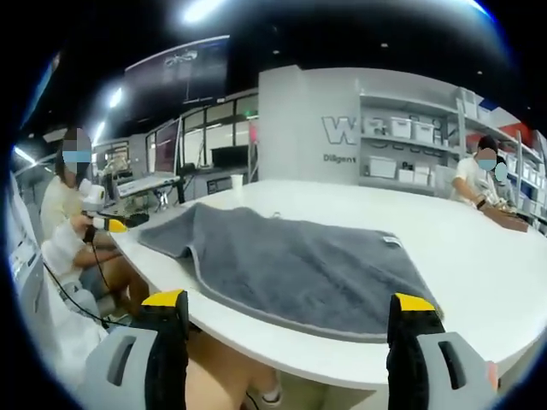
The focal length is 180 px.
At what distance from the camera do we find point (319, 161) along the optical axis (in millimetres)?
2805

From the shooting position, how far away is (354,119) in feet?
7.88

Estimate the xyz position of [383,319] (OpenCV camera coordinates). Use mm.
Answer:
(128, 135, 173)

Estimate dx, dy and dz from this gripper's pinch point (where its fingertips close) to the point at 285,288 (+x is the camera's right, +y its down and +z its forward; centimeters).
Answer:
(-0.7, 5.5, 12.1)

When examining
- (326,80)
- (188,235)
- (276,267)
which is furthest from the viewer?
(326,80)

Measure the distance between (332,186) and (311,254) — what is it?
89.0cm

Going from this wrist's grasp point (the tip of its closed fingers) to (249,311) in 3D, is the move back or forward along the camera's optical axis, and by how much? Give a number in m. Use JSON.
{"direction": "forward", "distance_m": 0.079}

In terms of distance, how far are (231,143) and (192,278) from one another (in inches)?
162.48

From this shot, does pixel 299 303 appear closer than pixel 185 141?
Yes

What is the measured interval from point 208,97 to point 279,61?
9.100ft

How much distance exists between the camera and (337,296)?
0.742ft

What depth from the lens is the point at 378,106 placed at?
2.09 meters

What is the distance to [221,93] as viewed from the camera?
22.76 inches

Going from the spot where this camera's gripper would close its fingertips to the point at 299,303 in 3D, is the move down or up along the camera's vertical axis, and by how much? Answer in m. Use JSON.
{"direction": "down", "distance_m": 0.066}

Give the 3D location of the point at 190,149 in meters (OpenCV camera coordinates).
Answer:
(-2.605, -1.813, 4.444)

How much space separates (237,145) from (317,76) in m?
2.17

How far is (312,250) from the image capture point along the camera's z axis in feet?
1.15

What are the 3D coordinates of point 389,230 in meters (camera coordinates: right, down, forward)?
(0.308, 0.050, 0.455)

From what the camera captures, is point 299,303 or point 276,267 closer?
point 299,303

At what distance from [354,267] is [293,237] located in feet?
0.54

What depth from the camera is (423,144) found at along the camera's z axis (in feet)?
5.20

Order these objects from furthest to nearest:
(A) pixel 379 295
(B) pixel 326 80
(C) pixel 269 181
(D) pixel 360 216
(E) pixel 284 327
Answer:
(B) pixel 326 80, (C) pixel 269 181, (D) pixel 360 216, (A) pixel 379 295, (E) pixel 284 327

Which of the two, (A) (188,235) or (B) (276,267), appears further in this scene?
(A) (188,235)

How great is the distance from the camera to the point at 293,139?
9.082ft

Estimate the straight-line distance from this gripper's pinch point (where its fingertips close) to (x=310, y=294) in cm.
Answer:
12.7

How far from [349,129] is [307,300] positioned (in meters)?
2.86

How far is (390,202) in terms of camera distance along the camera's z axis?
748mm
